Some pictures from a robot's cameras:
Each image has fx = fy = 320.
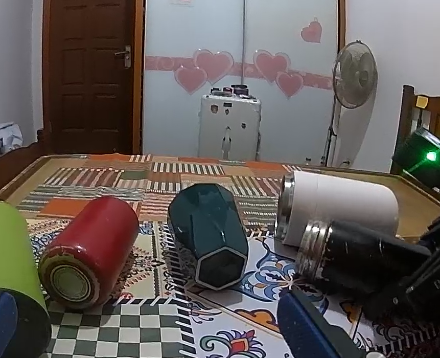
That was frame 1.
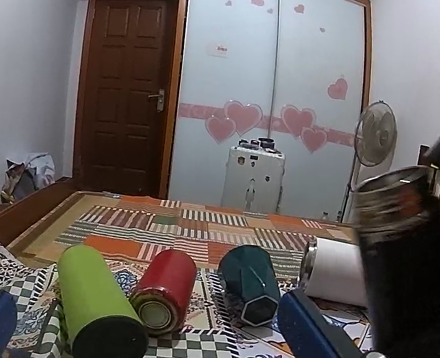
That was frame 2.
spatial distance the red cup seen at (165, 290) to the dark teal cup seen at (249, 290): 0.3 feet
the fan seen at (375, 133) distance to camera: 6.0 feet
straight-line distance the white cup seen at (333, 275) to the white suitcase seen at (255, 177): 5.2 feet
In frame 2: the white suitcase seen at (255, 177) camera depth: 6.5 feet
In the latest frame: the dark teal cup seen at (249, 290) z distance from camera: 1.1 feet
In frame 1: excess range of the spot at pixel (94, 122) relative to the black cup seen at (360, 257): 7.8 feet
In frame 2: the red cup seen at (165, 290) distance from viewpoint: 0.9 feet
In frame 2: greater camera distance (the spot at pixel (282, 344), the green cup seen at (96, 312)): The spot at pixel (282, 344)
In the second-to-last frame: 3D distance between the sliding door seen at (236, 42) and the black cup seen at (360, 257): 6.9 feet
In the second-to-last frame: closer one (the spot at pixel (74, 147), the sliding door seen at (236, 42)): The sliding door seen at (236, 42)
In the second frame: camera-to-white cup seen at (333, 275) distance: 1.3 feet
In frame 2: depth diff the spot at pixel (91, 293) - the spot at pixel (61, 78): -7.2 feet
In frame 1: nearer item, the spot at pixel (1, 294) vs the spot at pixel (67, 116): The spot at pixel (1, 294)
